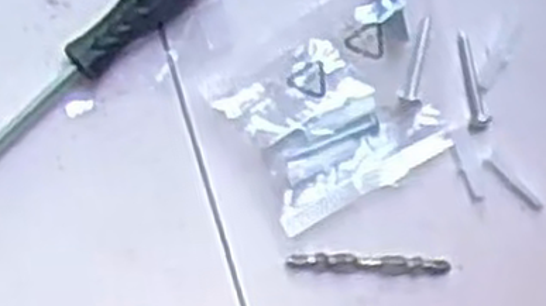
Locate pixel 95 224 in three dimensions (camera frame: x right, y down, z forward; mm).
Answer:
(-68, 28, 409)

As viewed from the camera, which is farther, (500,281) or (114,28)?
(500,281)

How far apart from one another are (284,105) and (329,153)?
0.086ft

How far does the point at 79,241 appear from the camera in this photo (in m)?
0.409

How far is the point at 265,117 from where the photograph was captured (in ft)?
1.300

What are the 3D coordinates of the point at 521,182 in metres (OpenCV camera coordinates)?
(0.096, 0.011, 0.424)

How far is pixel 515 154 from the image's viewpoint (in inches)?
16.61

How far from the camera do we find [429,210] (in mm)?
418

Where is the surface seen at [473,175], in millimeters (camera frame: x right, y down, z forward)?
(77, 9, 420)

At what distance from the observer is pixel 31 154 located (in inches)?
15.78

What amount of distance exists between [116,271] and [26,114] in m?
0.070

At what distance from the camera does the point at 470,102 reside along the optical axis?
16.39 inches

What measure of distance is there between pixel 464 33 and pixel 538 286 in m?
0.105

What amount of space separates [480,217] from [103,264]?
5.79 inches

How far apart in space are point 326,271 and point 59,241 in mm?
104

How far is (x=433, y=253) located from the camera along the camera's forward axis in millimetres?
420

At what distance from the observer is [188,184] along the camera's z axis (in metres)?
0.409

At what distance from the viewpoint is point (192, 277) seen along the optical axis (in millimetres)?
414

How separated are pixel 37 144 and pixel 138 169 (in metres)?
0.040
